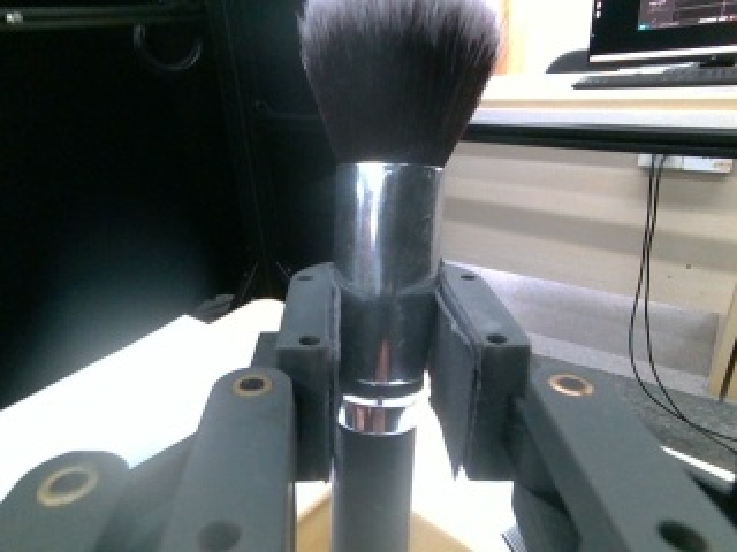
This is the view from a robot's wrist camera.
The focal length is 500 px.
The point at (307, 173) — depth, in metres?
roughly 1.336m
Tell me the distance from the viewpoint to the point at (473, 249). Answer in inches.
roughly 60.2in
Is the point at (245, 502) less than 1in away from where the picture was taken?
no
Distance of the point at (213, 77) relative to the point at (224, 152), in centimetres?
roughly 21.6cm
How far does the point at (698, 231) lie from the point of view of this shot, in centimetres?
roughly 117.1cm
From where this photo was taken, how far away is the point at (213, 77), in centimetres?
roughly 138.2cm
